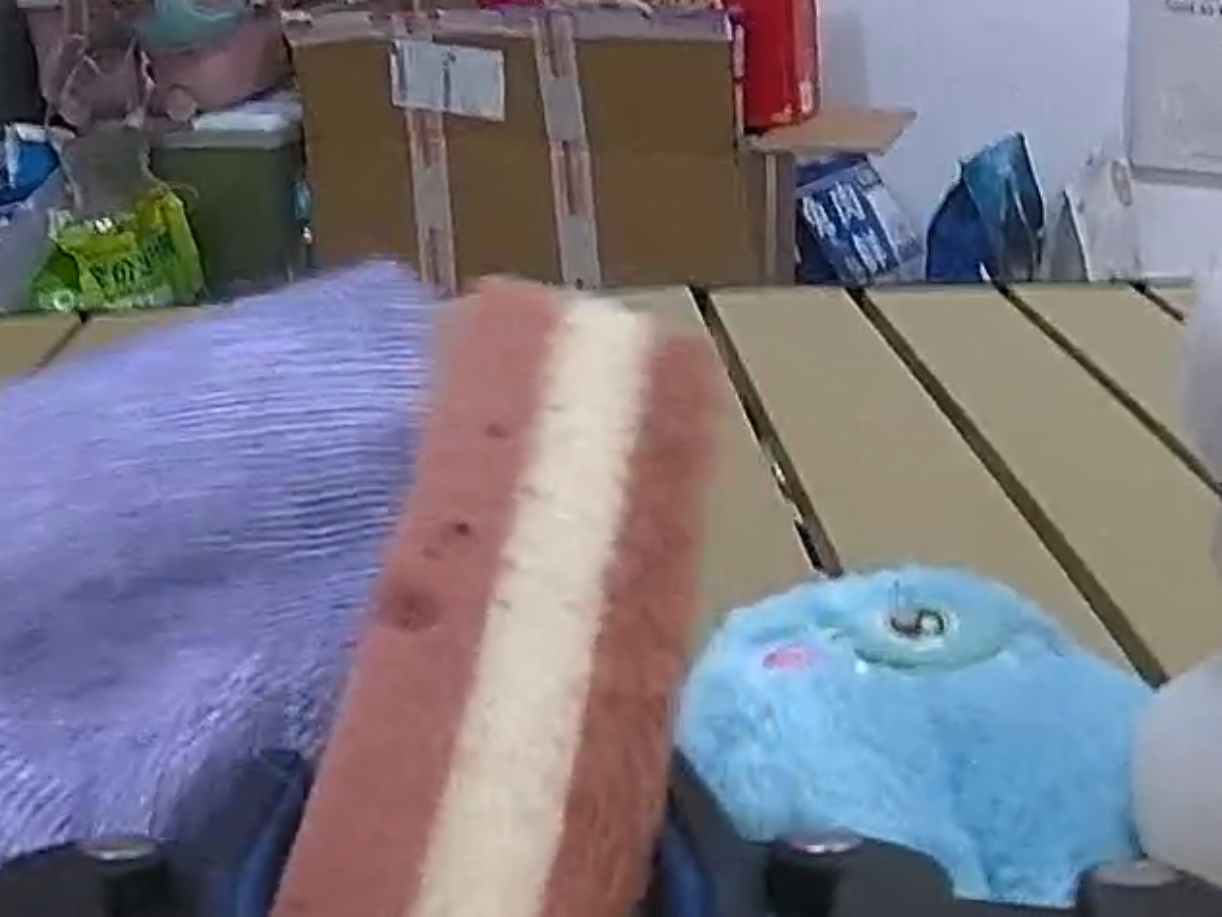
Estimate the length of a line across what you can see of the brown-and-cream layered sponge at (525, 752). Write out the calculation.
Actual size ≈ 2.9 cm
Edges: (338, 710), (664, 784)
Size in the image = √((664 - 338)² + (784 - 710)²) = 334 px
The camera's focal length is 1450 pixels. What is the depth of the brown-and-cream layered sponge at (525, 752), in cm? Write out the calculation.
Distance = focal length × actual size / size in the image = 1450 × 2.9 / 334 = 12.6 cm
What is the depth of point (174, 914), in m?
0.102
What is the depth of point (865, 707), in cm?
20.5
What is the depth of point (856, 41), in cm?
195.8
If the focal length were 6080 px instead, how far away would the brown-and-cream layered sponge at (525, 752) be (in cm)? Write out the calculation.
Distance = focal length × actual size / size in the image = 6080 × 2.9 / 334 = 52.8 cm
